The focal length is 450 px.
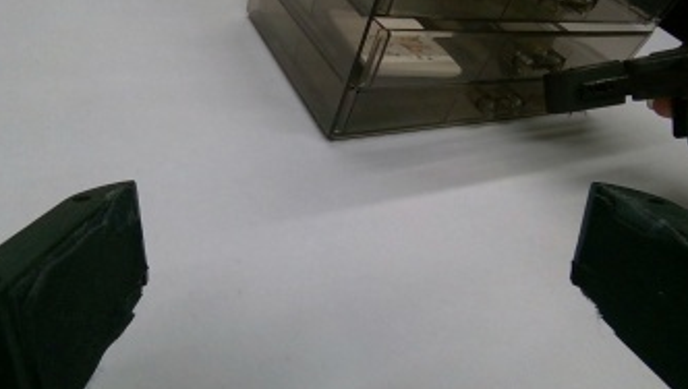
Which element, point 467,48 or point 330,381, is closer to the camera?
point 330,381

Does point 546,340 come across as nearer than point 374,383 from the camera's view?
No

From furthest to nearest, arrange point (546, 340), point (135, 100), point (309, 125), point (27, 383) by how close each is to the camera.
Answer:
point (309, 125), point (135, 100), point (546, 340), point (27, 383)

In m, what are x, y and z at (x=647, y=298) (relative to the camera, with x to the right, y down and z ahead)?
(0.053, 0.018, 0.079)

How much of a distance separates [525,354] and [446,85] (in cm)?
14.3

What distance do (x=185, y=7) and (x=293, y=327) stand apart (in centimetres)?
22.9

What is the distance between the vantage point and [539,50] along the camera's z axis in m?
0.267

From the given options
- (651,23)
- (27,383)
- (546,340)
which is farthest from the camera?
(651,23)

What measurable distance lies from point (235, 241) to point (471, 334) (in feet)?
0.342

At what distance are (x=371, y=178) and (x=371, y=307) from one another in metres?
0.074

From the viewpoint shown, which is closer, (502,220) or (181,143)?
(181,143)

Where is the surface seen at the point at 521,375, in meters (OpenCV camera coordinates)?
(0.070, 0.072, 0.180)

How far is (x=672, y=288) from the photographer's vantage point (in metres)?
0.074

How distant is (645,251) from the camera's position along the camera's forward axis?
7.9 cm

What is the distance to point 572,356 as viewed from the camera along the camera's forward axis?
0.194 m

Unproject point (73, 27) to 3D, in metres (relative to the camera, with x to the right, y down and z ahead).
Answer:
(-0.150, -0.093, 0.243)

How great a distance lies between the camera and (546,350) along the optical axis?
0.192 meters

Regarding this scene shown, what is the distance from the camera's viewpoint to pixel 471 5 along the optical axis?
21.4cm

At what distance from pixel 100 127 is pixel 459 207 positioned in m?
0.178

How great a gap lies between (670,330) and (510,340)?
122 millimetres

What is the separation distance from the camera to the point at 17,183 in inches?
6.70

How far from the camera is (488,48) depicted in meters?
0.244

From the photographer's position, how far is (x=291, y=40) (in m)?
0.257
